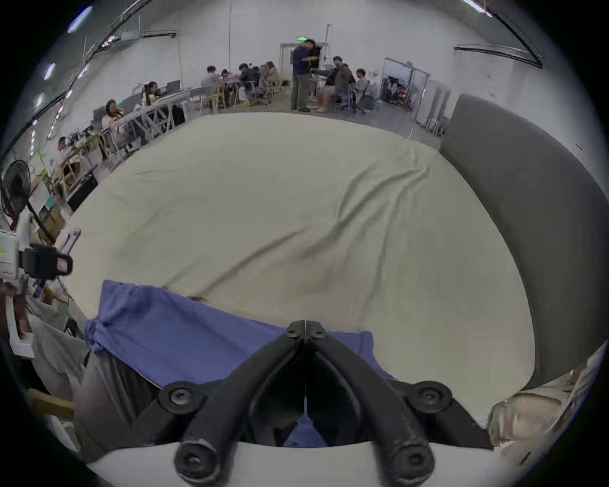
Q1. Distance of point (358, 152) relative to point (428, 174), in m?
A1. 0.336

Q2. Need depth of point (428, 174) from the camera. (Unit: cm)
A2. 64.0

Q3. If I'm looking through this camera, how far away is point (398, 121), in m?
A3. 4.010

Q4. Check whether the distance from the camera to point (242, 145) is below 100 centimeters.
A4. yes

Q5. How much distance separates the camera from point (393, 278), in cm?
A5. 31.6

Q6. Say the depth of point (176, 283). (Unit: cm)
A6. 27.5

